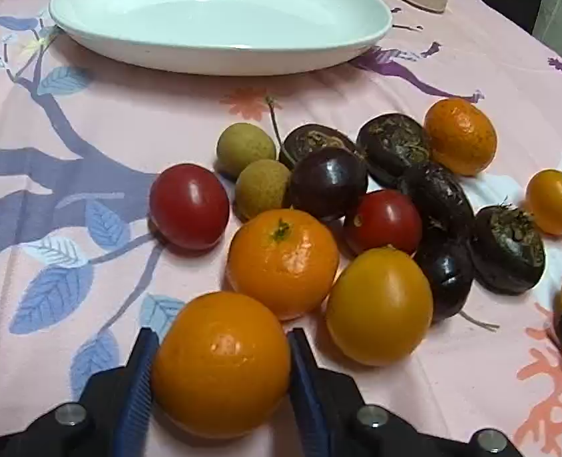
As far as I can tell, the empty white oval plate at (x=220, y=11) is 29.6 centimeters from the camera.
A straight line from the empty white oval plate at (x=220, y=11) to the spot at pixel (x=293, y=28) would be 6.3 centimeters long.
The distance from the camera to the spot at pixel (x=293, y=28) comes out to 29.0 centimeters.
